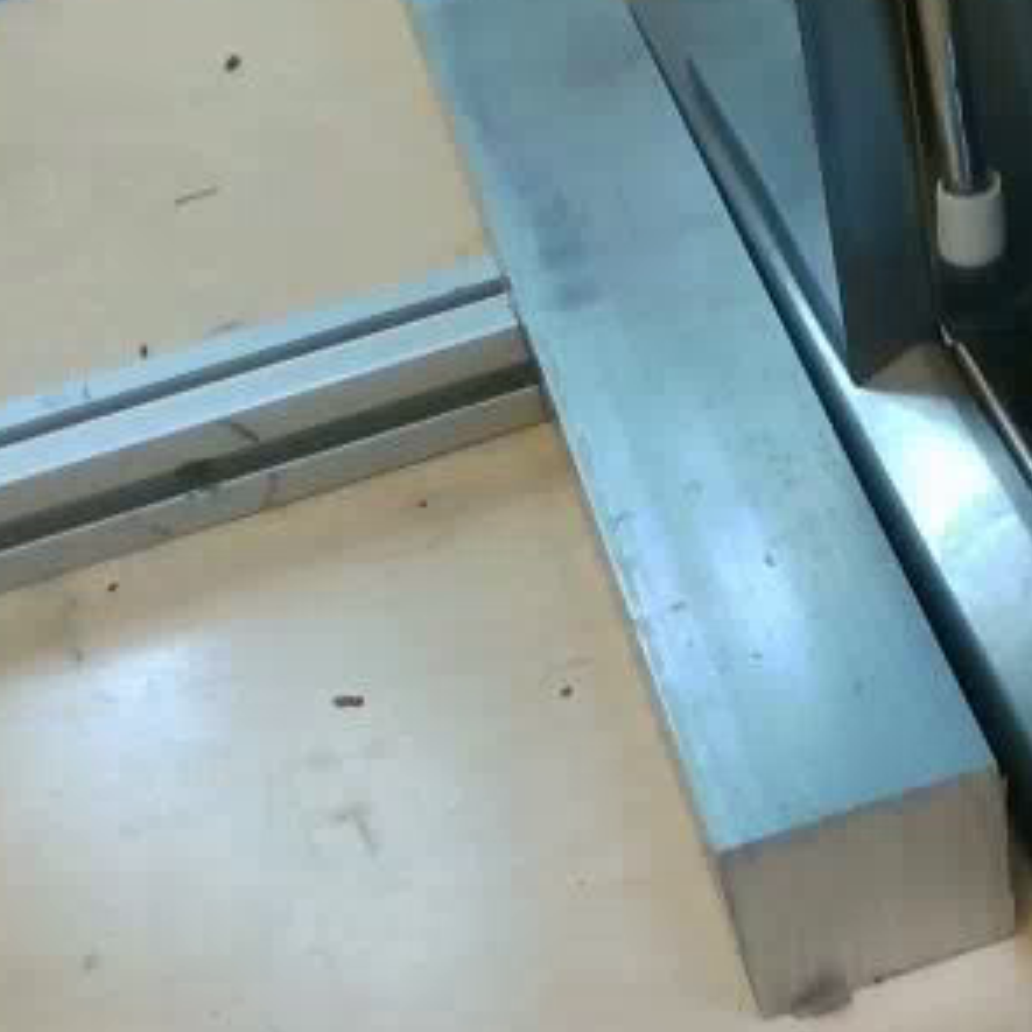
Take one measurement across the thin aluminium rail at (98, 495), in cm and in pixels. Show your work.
Physical size ≈ 3.8 cm
Endpoints: (66, 394), (117, 554)
Apparent size = √((117 − 66)² + (554 − 394)²) = 168 px
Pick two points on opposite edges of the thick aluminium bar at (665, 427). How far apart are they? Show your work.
Physical size ≈ 5.0 cm
Endpoints: (572, 460), (807, 378)
Apparent size = √((807 − 572)² + (460 − 378)²) = 249 px
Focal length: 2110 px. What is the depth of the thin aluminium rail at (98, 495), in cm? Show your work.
Depth = focal length × physical size / apparent size = 2110 × 3.8 / 168 = 47.7 cm
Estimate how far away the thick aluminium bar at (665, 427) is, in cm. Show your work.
Depth = focal length × physical size / apparent size = 2110 × 5.0 / 249 = 42.4 cm
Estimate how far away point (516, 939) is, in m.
0.412
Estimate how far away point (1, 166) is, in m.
0.615
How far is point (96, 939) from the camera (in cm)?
42.8
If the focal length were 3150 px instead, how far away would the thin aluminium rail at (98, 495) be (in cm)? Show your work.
Depth = focal length × physical size / apparent size = 3150 × 3.8 / 168 = 71.2 cm
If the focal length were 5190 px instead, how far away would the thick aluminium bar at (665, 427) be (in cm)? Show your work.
Depth = focal length × physical size / apparent size = 5190 × 5.0 / 249 = 104.2 cm
